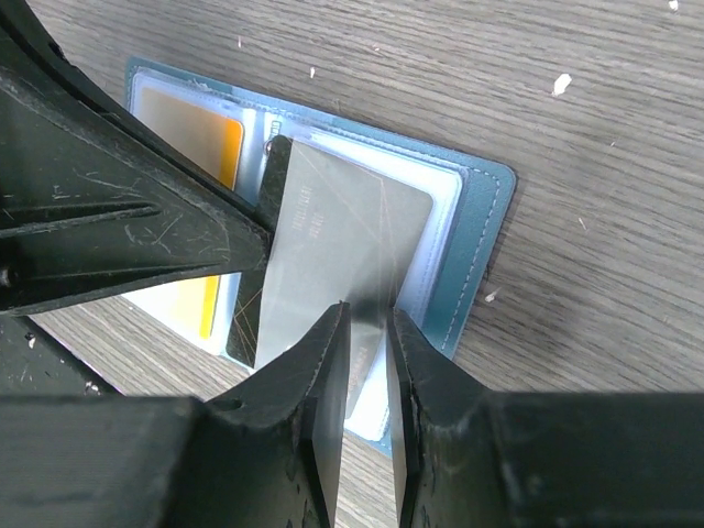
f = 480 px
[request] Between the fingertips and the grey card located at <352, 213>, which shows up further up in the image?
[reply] the grey card located at <352, 213>
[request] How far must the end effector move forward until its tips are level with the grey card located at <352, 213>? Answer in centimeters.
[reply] 2.6 centimeters
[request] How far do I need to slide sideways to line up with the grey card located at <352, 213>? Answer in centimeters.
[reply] left by 0.4 centimeters
